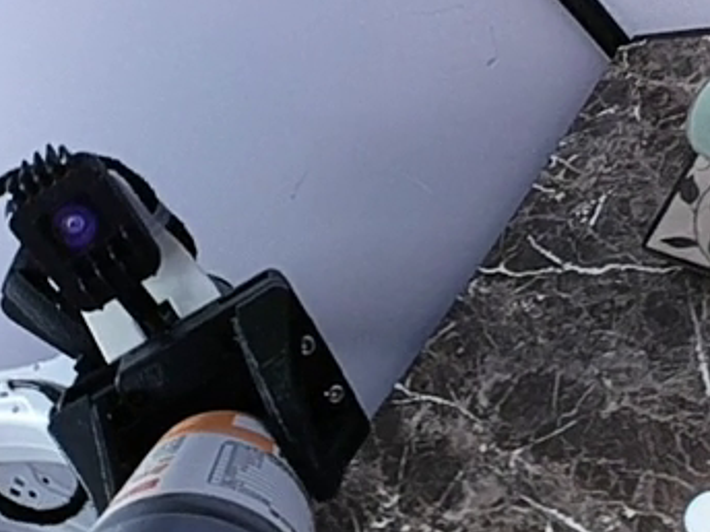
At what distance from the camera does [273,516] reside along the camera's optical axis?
0.435 ft

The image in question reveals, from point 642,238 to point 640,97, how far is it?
8.36 inches

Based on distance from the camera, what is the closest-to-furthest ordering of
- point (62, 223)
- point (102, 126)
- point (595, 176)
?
point (62, 223)
point (102, 126)
point (595, 176)

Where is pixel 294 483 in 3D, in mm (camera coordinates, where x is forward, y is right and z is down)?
(168, -15, 53)

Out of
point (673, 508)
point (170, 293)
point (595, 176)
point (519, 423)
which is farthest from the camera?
point (595, 176)

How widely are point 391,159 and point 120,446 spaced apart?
2.023 feet

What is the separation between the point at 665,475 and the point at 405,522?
0.265 m

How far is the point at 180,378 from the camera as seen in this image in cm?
24.1

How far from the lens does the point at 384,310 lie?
0.821 meters

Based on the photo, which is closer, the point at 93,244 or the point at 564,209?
the point at 93,244

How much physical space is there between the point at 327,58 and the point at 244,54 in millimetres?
93

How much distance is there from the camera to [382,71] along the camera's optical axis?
780 mm

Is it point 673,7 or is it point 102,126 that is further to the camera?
point 673,7

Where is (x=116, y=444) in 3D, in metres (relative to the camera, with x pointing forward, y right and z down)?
(0.217, -0.077, 0.059)

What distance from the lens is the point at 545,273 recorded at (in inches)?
27.56

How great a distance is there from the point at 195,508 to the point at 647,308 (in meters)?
0.522

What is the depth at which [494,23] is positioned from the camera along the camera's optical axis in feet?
2.706

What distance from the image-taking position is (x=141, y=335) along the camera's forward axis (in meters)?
0.259

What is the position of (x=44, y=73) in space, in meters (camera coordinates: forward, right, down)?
(0.645, -0.310, -0.194)

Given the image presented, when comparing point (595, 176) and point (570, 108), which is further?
point (570, 108)

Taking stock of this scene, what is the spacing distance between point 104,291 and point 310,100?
0.564 meters

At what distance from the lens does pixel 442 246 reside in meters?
0.836

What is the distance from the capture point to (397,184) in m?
0.805
